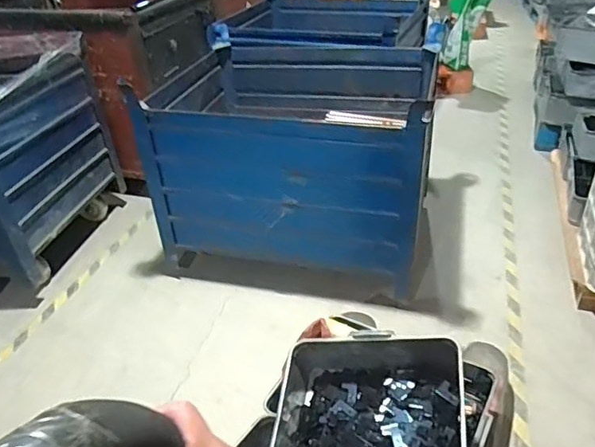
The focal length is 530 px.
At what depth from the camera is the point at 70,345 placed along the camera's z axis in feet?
5.793

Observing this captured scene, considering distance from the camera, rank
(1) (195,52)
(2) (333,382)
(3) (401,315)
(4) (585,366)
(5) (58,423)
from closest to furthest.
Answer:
(5) (58,423) → (2) (333,382) → (4) (585,366) → (3) (401,315) → (1) (195,52)

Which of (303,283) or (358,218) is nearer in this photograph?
(358,218)

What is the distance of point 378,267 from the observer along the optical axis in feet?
5.825

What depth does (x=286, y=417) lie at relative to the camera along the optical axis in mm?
1147

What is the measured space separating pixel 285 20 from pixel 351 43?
62.4cm

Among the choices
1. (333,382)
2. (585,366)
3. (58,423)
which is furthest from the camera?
(585,366)

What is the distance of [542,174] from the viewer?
2.297 meters

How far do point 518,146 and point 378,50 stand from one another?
91.0 cm

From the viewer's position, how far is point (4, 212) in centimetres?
173.5

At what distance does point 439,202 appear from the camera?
219.6cm

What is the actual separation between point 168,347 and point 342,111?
1123 millimetres

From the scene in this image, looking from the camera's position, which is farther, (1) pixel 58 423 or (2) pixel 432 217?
(2) pixel 432 217

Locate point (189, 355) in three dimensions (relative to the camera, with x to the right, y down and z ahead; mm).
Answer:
(-345, 424, 1685)

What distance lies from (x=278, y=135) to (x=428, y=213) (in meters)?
0.784

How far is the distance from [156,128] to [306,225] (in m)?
0.589

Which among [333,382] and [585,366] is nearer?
[333,382]

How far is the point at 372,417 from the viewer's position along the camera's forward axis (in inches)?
45.70

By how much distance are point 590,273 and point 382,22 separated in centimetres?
124.2

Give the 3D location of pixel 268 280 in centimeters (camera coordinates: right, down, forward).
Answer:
(-10.9, 21.5, 200.4)

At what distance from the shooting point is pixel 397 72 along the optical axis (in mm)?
1991

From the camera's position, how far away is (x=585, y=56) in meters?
2.254

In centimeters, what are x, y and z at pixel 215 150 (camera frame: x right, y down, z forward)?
(-27.2, -24.3, 174.6)
